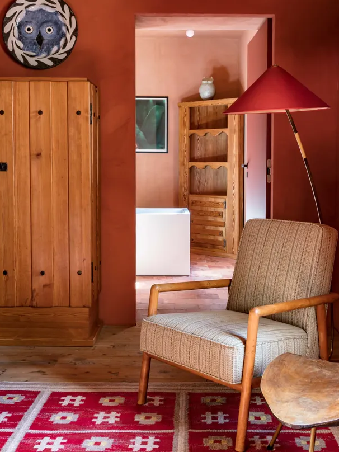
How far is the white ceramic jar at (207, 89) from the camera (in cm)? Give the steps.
Opposite edges: (207, 77), (206, 99)
True size ≈ 27.5 cm
Apparent size = √((207 − 206)² + (99 − 77)²) = 22 px
Focal length ≈ 520 px
Distance from the camera = focal length × true size ÷ apparent size = 520 × 27.5 ÷ 22 = 650.0 cm
